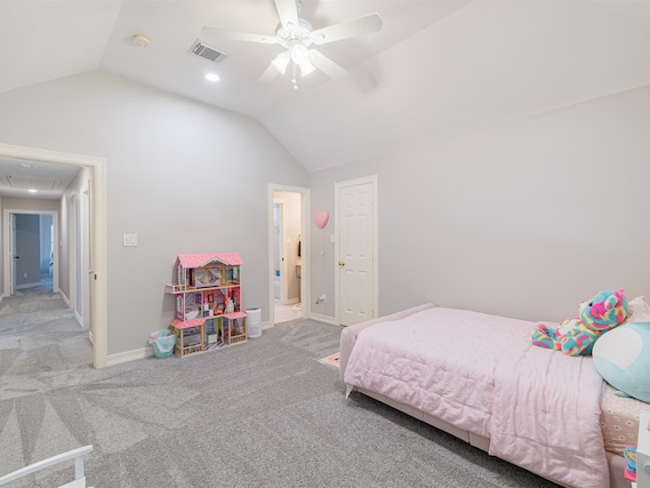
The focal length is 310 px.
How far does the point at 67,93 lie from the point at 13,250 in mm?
7606

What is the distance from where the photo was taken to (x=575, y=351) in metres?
1.95

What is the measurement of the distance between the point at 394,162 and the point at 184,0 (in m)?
2.74

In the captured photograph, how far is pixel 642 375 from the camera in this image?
56.8 inches

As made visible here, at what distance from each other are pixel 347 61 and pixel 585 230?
2626 mm

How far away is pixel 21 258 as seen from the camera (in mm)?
8736

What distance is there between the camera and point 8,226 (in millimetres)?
7518

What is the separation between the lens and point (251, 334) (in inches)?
163

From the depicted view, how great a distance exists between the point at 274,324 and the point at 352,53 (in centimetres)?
367

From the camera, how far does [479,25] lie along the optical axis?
243 cm

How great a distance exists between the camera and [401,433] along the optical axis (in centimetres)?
211

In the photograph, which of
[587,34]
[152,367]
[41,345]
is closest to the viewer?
[587,34]

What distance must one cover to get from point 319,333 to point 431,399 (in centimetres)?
247

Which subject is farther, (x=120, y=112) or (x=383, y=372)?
(x=120, y=112)

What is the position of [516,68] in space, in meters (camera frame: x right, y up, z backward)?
(1.61, 1.48, -2.64)

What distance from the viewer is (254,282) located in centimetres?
446

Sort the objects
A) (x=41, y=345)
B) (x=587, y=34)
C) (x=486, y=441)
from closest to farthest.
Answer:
(x=486, y=441) → (x=587, y=34) → (x=41, y=345)

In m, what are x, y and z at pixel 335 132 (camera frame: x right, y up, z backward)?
(0.13, 1.49, -4.15)

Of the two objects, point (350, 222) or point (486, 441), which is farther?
point (350, 222)

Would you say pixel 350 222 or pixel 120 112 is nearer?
pixel 120 112

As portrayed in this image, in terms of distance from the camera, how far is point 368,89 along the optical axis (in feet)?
11.1

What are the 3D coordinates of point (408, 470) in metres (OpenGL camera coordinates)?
(0.47, -1.28, -1.78)

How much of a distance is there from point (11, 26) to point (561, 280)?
457cm
